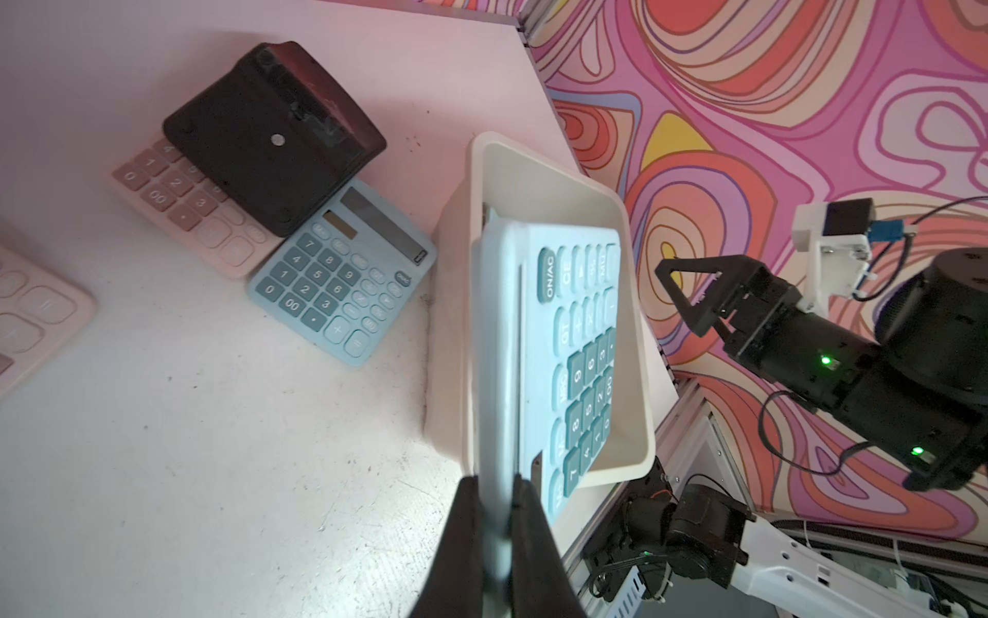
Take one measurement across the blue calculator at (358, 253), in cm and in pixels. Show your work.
Real size ≈ 14.7 cm
Edge pixels: (298, 332), (394, 207)
Apparent size = √((394 - 298)² + (332 - 207)²) = 158 px
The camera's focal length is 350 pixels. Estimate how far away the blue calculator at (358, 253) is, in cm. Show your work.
Depth = focal length · real size / apparent size = 350 · 14.7 / 158 = 32.6 cm
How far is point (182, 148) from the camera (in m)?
0.281
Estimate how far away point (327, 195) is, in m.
0.318
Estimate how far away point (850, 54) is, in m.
0.398
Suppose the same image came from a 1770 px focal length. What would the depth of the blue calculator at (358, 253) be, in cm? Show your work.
Depth = focal length · real size / apparent size = 1770 · 14.7 / 158 = 164.7 cm
